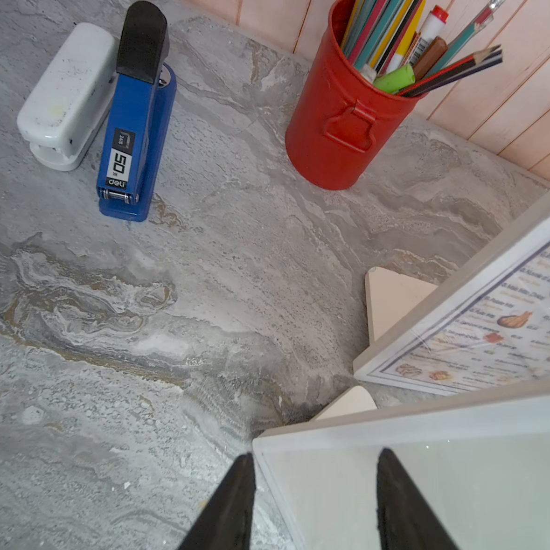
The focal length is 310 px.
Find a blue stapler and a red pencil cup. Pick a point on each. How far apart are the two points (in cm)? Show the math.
Blue stapler: at (147, 82), depth ≈ 22.8 cm
Red pencil cup: at (346, 117), depth ≈ 24.5 cm
Offset in the image plane ≈ 14.7 cm
Depth offset = 24.5 - 22.8 = 1.7 cm
Total distance = sqrt(offset in the image plane^2 + depth offset^2) = sqrt(14.7^2 + 1.7^2) = 14.8 cm
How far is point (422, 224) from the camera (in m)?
0.365
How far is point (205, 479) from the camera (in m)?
0.216
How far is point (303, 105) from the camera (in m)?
0.277
